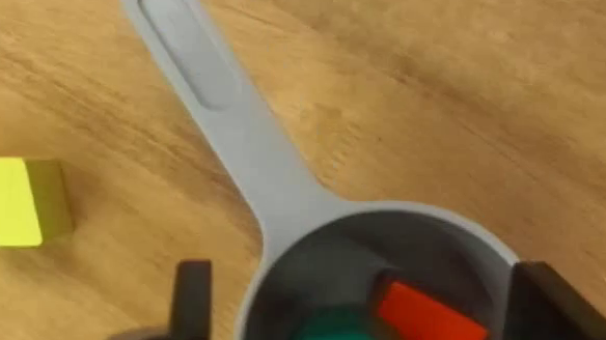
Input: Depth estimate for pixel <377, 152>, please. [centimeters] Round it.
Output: 26
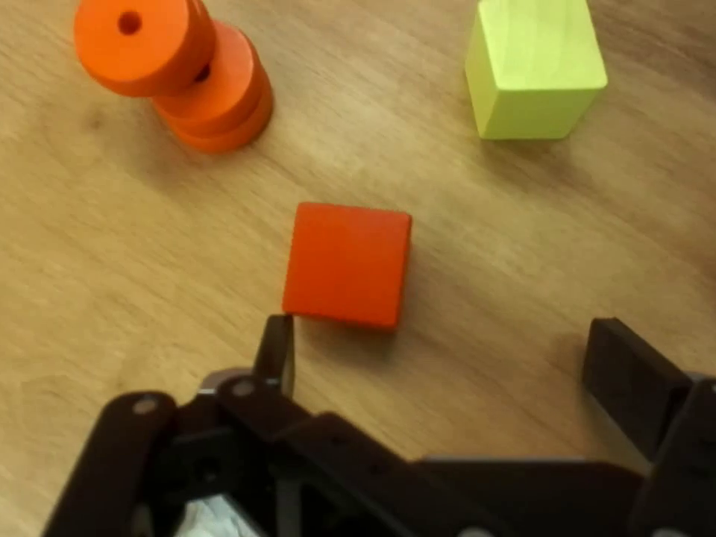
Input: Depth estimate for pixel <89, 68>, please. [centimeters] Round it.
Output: 15
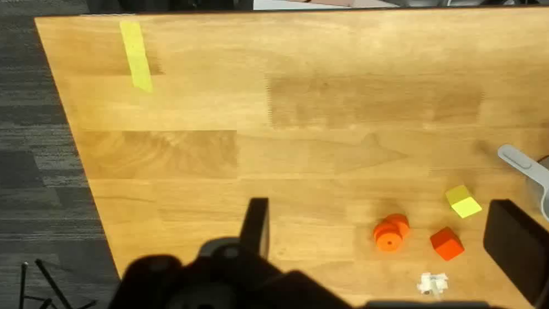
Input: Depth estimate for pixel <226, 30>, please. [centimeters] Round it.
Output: 49
